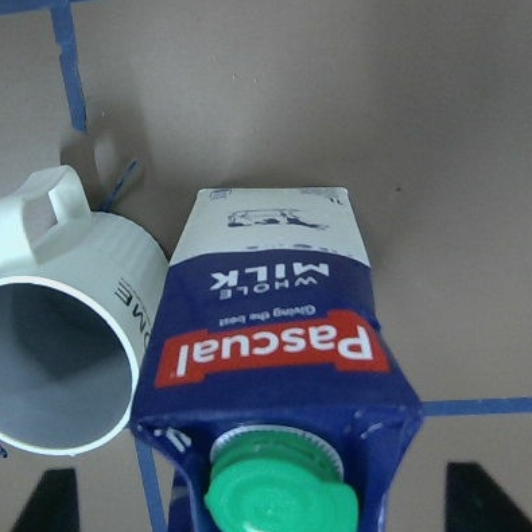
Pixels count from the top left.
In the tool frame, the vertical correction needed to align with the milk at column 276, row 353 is 3 cm up.
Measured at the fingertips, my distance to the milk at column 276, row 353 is 3 cm.
